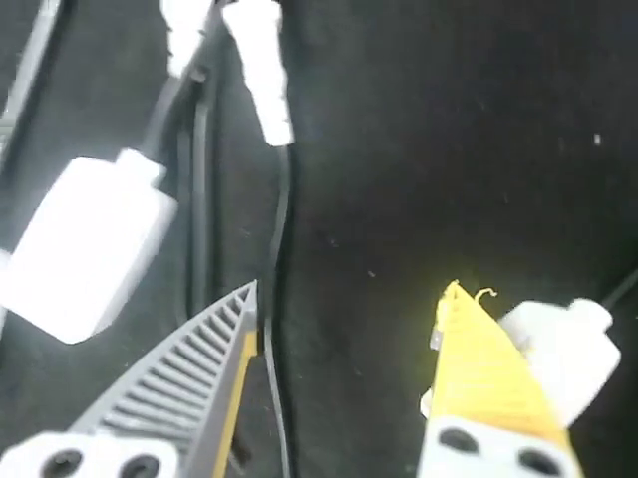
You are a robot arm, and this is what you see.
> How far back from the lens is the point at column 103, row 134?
I'd estimate 5.8 inches.
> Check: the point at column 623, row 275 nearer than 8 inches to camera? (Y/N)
Y
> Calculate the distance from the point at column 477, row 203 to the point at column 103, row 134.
About 4.7 inches, straight-line.
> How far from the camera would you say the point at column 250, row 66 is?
Its depth is about 5.5 inches.
